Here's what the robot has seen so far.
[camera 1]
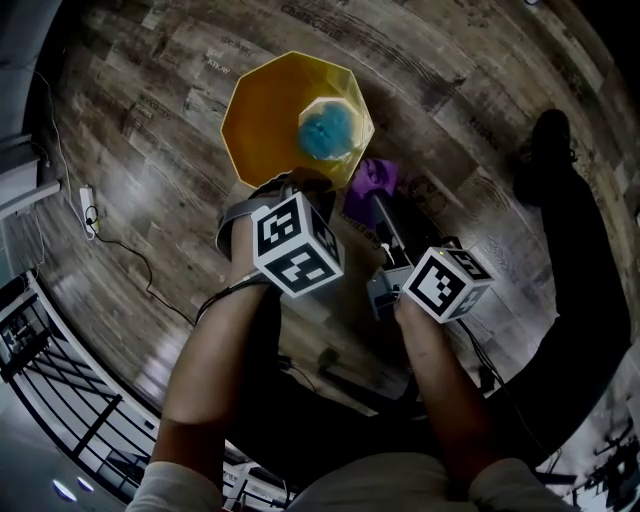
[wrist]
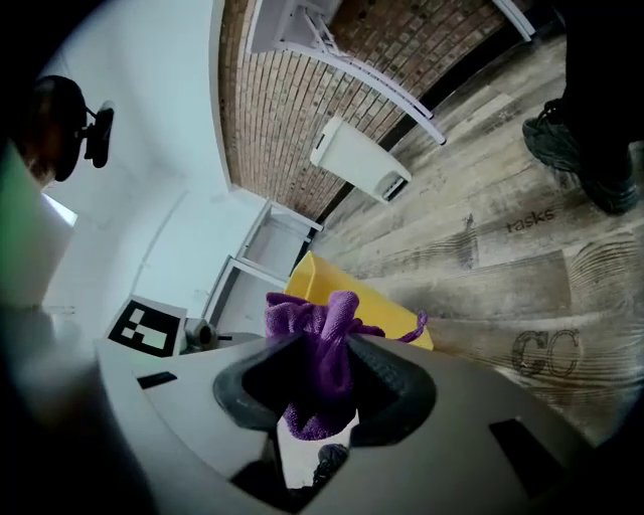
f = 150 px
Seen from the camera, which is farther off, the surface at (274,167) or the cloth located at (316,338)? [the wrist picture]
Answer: The surface at (274,167)
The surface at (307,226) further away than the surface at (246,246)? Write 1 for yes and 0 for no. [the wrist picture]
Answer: 1
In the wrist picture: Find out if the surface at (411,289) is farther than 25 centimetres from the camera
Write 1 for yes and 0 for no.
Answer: 1
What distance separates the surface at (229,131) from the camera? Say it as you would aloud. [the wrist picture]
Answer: One hundred six centimetres
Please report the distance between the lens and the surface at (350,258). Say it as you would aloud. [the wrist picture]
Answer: Seventy-nine centimetres
